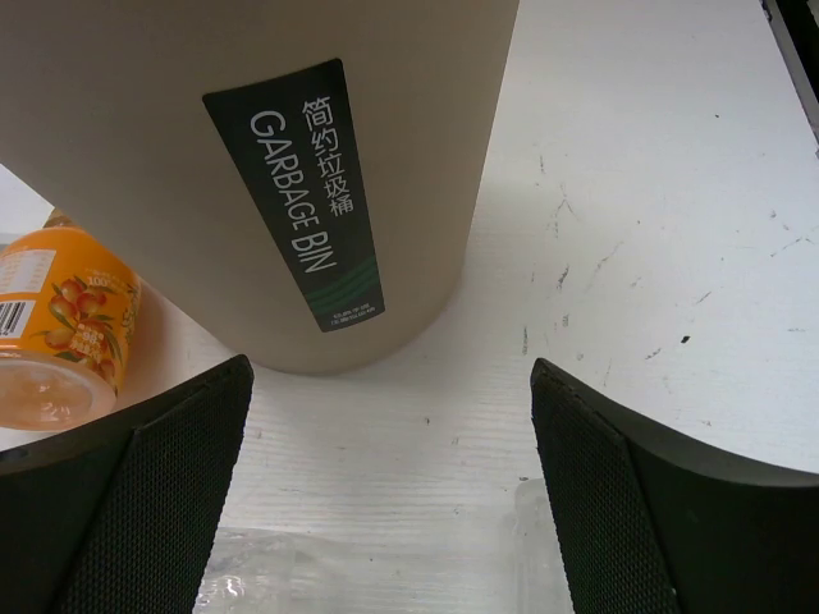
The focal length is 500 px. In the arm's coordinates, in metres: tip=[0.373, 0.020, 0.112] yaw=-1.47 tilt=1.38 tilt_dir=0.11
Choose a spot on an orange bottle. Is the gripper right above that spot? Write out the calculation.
Orange bottle: pixel (58, 333)
Where the gripper would land: (407, 449)
Error right in the picture ≈ -0.138 m
Error up in the picture ≈ 0.032 m
Picture right, in the arm's axes = (cos(yaw), sin(yaw)) = (cos(-1.47), sin(-1.47)) = (0.101, -0.995)
Picture up, in the arm's axes = (-sin(yaw), cos(yaw)) = (0.995, 0.101)
Move = error right · picture right + error up · picture up = -0.138 · (0.101, -0.995) + 0.032 · (0.995, 0.101) = (0.018, 0.141) m
Target = tip + move = (0.373, 0.020) + (0.018, 0.141) = (0.391, 0.161) m
Length of the move = √(0.018² + 0.141²) = 0.142 m
Lined up (within 0.02 m)? 0.142 ≥ 0.02, so no
